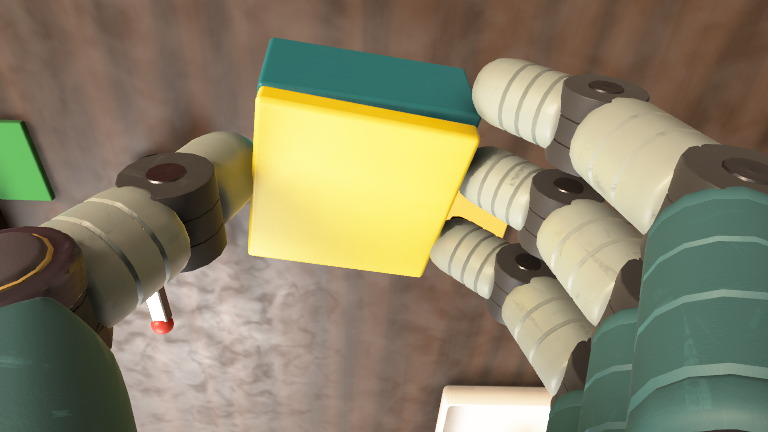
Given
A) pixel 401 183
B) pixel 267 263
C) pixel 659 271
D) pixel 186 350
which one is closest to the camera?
pixel 659 271

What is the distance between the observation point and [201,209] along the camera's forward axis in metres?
0.16

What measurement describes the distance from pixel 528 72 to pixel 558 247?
0.06 m

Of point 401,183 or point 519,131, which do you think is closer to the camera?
point 519,131

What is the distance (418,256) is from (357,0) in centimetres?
27.9

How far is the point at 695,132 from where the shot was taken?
0.13 meters

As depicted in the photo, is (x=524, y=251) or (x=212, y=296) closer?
(x=524, y=251)

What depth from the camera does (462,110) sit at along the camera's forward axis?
18.4 centimetres

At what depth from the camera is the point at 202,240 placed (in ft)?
0.54

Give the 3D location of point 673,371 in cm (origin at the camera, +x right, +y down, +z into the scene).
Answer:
(4.1, 2.2, 6.8)

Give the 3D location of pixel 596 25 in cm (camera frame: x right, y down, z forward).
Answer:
(18.7, -16.7, 42.3)

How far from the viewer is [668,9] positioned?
1.364 ft

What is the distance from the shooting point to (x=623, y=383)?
0.11 metres

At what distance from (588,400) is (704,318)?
4.8 cm

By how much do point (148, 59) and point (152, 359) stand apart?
1.415 ft

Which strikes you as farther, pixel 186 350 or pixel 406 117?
pixel 186 350

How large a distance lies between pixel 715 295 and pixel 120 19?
0.48m

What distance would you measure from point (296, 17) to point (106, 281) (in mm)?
342

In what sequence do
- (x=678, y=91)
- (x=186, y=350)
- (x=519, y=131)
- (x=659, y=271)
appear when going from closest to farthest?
(x=659, y=271)
(x=519, y=131)
(x=678, y=91)
(x=186, y=350)

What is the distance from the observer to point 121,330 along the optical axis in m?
0.64

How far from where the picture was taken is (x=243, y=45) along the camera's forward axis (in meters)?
0.43

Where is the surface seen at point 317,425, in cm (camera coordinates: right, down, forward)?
(-10.6, 33.5, 77.1)

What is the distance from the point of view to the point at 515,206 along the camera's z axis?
0.18 metres
